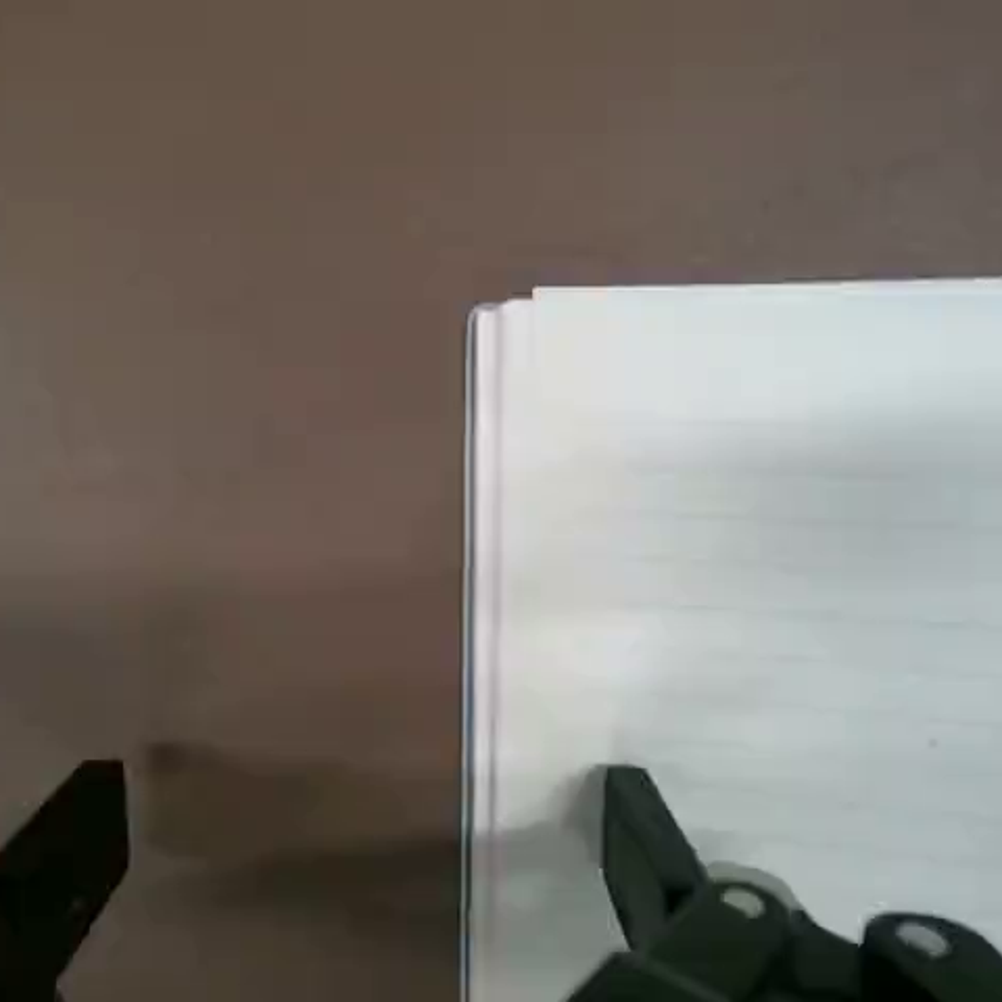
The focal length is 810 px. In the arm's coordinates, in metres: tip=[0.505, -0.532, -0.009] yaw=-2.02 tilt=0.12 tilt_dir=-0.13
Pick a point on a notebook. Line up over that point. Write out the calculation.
Notebook: pixel (783, 625)
Where the gripper would land: (367, 775)
Gap right in the image ≈ 0.073 m
Gap up in the image ≈ 0.031 m
Image right, in the arm's axes = (cos(yaw), sin(yaw)) = (cos(-2.02), sin(-2.02)) = (-0.434, -0.901)
Image up, in the arm's axes = (-sin(yaw), cos(yaw)) = (0.901, -0.434)
Move = gap right × image right + gap up × image up = 0.073 × (-0.434, -0.901) + 0.031 × (0.901, -0.434) = (-0.004, -0.079) m
New position = tip + move = (0.505, -0.532) + (-0.004, -0.079) = (0.501, -0.611) m
Distance to move = √((-0.004)² + (-0.079)²) = 0.079 m
Lined up before the move (within 0.02 m)? 0.079 ≥ 0.02, so no
